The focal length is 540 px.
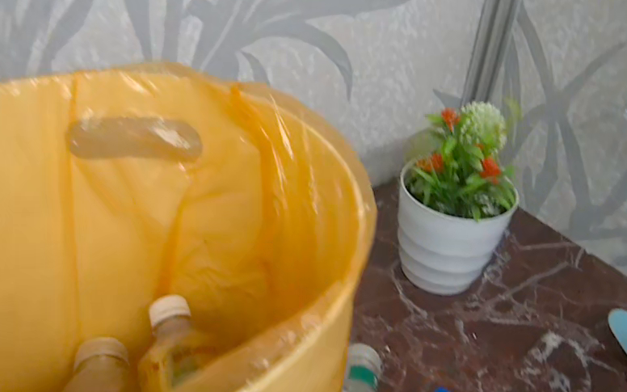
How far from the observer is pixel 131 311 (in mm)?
417

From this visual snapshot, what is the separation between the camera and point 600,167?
764 mm

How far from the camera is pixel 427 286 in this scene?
641mm

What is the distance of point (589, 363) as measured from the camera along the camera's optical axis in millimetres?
576

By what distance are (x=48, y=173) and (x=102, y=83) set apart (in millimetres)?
66

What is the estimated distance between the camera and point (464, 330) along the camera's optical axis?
1.973ft

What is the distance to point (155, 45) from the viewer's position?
0.567 meters

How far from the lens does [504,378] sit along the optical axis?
1.811ft

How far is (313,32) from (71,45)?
0.279m

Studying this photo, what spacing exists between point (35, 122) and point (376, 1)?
48.3 cm

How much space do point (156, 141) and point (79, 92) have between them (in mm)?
53

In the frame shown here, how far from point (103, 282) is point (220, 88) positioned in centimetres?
17.0

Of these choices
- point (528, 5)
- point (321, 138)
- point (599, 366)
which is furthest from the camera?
point (528, 5)

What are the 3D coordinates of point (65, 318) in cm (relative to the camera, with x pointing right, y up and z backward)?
(-18.5, -8.6, -39.2)

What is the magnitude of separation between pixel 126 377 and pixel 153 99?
0.193 metres

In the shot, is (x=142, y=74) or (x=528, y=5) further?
(x=528, y=5)

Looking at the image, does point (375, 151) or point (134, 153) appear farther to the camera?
point (375, 151)

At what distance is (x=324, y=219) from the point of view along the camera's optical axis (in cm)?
29.2

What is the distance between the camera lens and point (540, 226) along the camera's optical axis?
2.531ft

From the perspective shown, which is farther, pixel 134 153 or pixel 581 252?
pixel 581 252

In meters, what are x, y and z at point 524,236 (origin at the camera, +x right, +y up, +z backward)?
(0.287, -0.056, -0.750)

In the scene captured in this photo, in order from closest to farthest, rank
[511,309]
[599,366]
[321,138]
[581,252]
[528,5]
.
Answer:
[321,138], [599,366], [511,309], [581,252], [528,5]

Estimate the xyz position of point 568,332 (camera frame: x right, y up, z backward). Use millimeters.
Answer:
(286, -147, -610)
